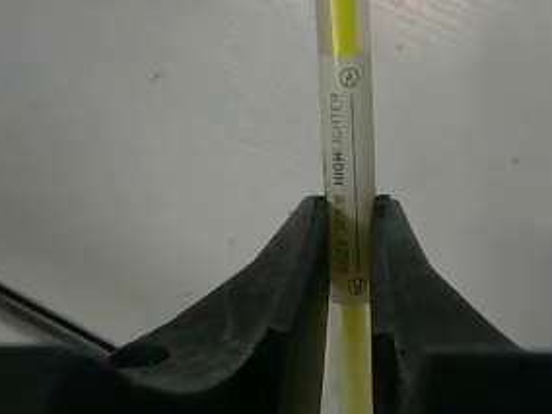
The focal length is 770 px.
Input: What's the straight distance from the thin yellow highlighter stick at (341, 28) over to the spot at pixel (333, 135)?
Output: I get 2.0 cm.
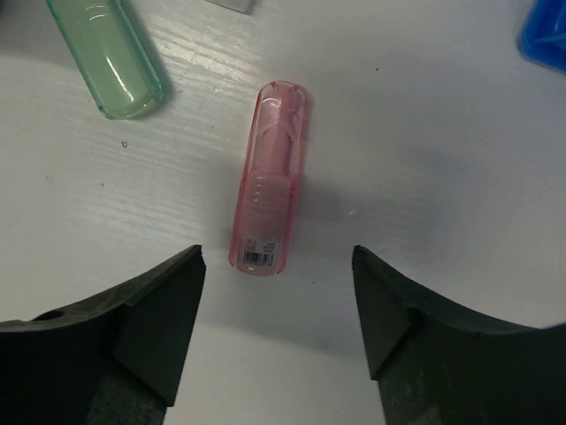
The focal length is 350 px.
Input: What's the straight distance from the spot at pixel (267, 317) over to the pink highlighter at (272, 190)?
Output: I get 7.3 cm.
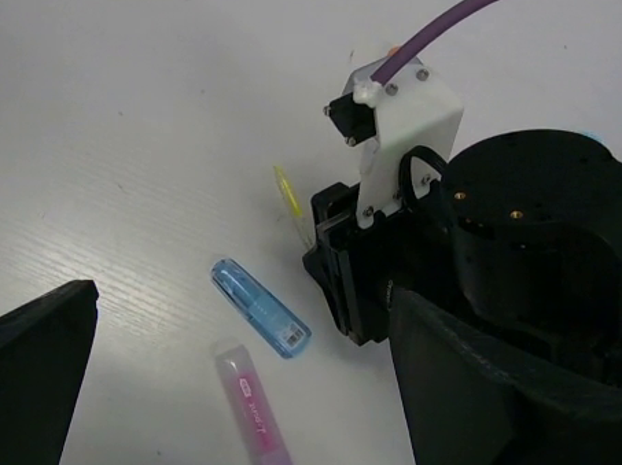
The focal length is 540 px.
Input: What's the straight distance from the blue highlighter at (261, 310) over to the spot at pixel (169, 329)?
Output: I get 6.5 cm.
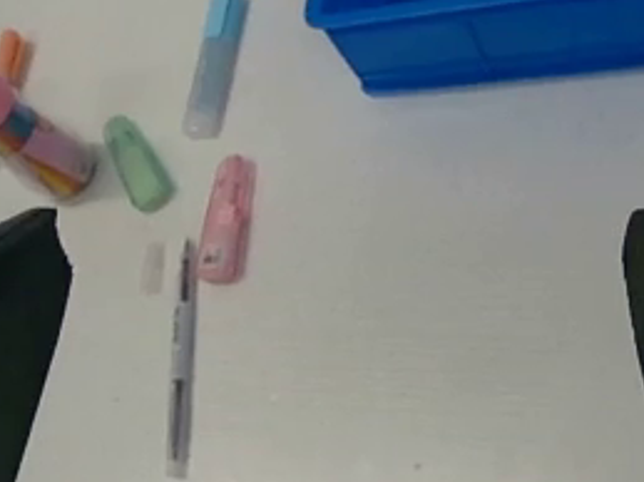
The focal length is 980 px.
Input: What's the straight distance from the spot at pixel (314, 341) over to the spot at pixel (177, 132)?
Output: I get 19.3 cm.
